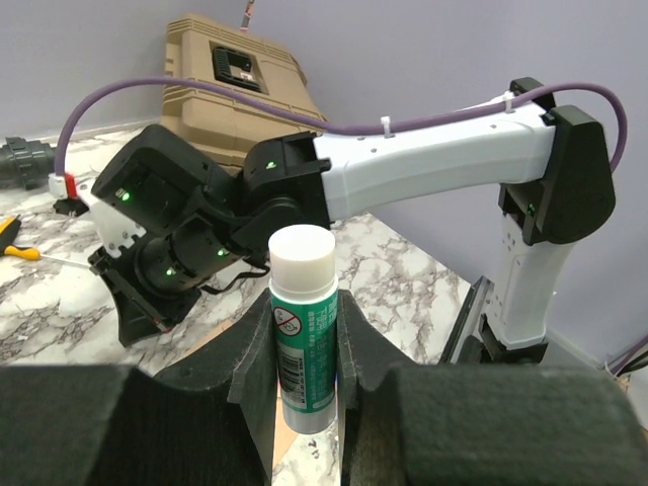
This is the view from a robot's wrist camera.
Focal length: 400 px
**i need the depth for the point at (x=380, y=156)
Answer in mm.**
about 296 mm

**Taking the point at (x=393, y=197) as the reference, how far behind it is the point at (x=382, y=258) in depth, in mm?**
about 461 mm

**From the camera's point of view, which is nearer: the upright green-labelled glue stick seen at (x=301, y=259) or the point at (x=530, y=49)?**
the upright green-labelled glue stick seen at (x=301, y=259)

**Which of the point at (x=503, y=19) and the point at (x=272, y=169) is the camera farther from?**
the point at (x=503, y=19)

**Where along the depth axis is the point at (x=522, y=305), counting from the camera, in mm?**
about 451 mm

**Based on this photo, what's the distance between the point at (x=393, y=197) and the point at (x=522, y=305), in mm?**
about 240 mm

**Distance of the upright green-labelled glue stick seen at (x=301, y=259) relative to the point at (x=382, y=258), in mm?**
about 691 mm

